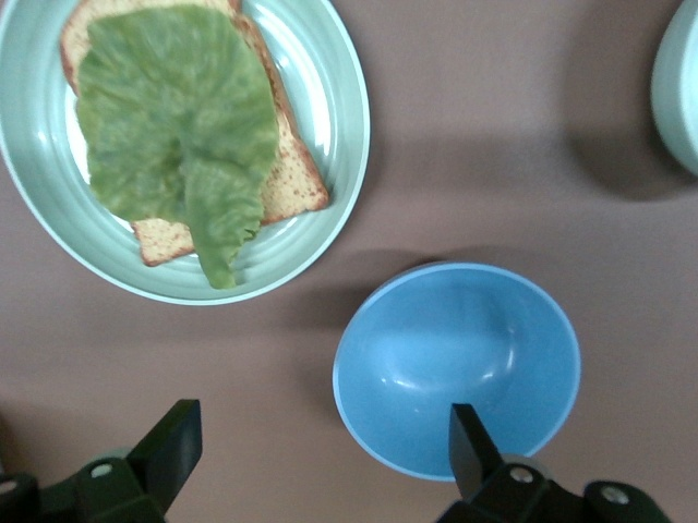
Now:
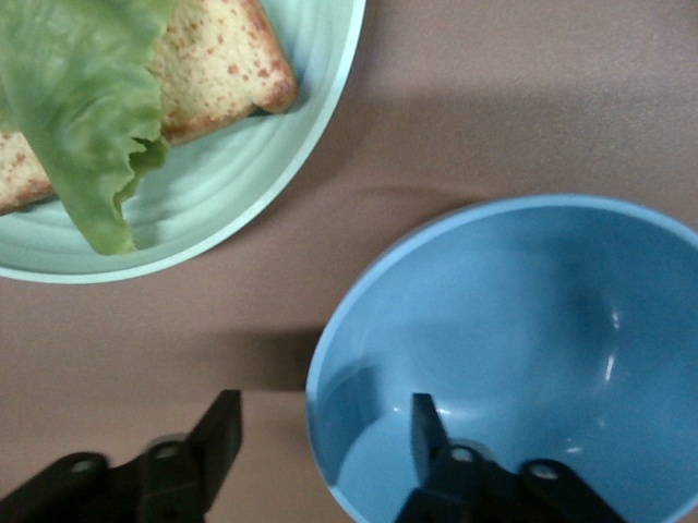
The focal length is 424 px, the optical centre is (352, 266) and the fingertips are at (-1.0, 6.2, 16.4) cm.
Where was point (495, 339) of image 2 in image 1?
[444, 341]
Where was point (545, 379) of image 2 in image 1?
[476, 365]
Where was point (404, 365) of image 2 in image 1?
[390, 358]
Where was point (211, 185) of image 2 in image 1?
[276, 248]
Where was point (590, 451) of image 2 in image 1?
[506, 404]
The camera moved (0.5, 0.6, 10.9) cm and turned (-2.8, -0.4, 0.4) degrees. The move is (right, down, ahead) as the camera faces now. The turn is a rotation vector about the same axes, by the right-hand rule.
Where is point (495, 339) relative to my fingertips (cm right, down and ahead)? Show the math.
Match in image 1: (444, 341)
Lens distortion: small
With the camera's turn undone = (444, 341) rotated by (2.8, 0.4, -0.4) degrees = (447, 319)
Shift in x = 447 - 495 = -48 px
Pixels from centre = 447 - 352 = 95 px
Depth = (focal length * move right - pixels from centre * move ahead) / shift = (424 * 0.5 - 95 * 10.9) / (-48) = (212 - 1035.5) / (-48) = -823.5 / (-48) = 17.2 cm
Right of the camera = (x - centre x) * depth / focal length = (495 - 352) * 17.2 / 424 = 5.8 cm
Down from the camera = (y - centre y) * depth / focal length = (339 - 266) * 17.2 / 424 = 3.0 cm
From the fingertips = (right, down, depth) - fingertips = (5.8, 3.0, 17.2) - (-1.0, 6.2, 16.4) = (6.8, -3.2, 0.8) cm
Would the fingertips close on that exact spot? no
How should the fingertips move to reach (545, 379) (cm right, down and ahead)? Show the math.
Match in image 1: (476, 365)
Lens distortion: small
With the camera's turn undone = (476, 365) rotated by (2.8, 0.4, -0.4) degrees = (479, 343)
Shift in x = 479 - 545 = -66 px
Pixels from centre = 479 - 352 = 127 px
Depth = (focal length * move right - pixels from centre * move ahead) / shift = (424 * 0.5 - 127 * 10.9) / (-66) = (212 - 1384.3) / (-66) = -1172.3 / (-66) = 17.8 cm
Right of the camera = (x - centre x) * depth / focal length = (545 - 352) * 17.8 / 424 = 8.1 cm
Down from the camera = (y - centre y) * depth / focal length = (379 - 266) * 17.8 / 424 = 4.7 cm
From the fingertips = (right, down, depth) - fingertips = (8.1, 4.7, 17.8) - (-1.0, 6.2, 16.4) = (9.1, -1.5, 1.4) cm
Would the fingertips close on that exact spot? no
